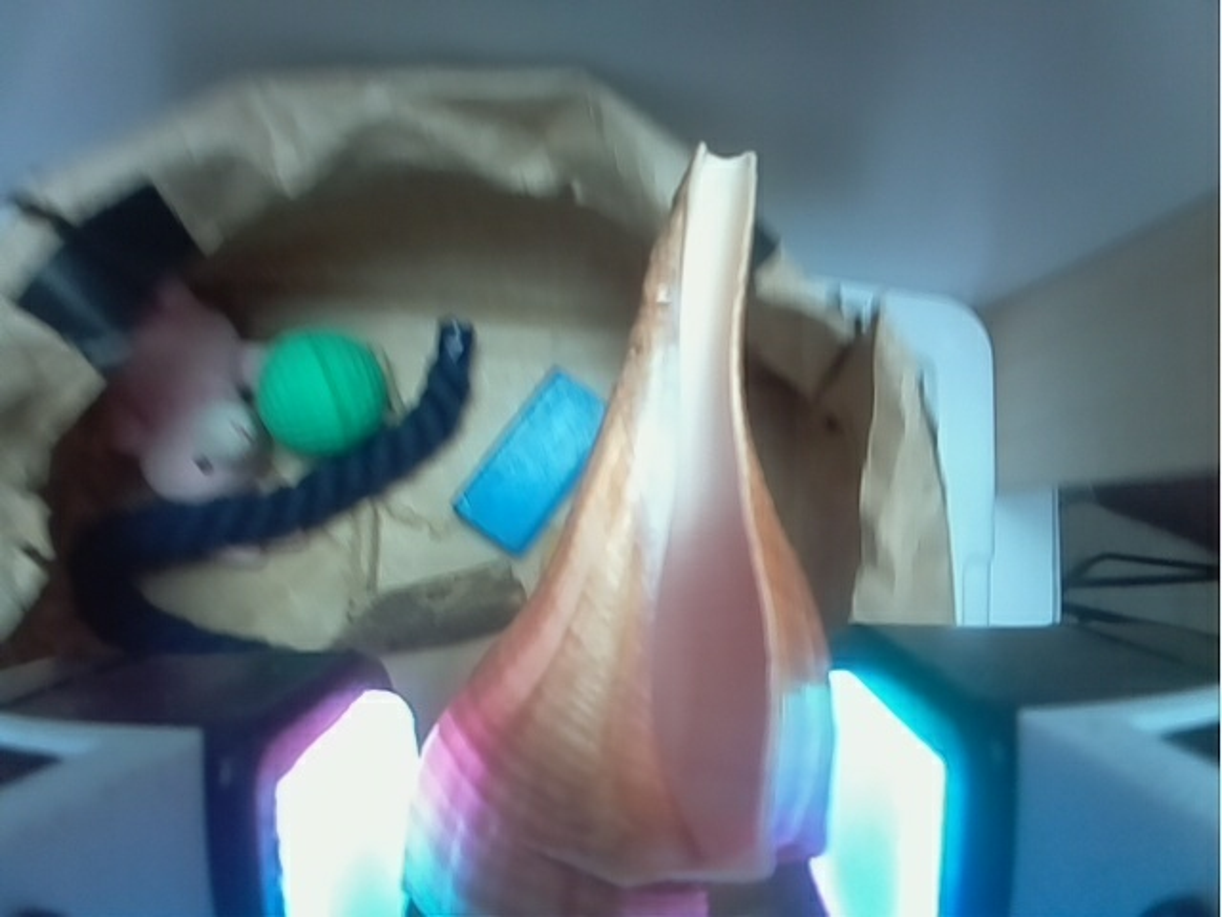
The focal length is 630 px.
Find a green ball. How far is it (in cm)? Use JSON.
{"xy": [321, 394], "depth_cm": 18.0}
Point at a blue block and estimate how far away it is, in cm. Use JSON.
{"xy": [535, 490], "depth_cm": 21.4}
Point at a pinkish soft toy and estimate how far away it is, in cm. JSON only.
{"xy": [191, 394], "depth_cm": 17.3}
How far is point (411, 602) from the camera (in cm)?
20.2
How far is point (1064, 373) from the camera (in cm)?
24.3
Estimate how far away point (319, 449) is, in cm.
18.7
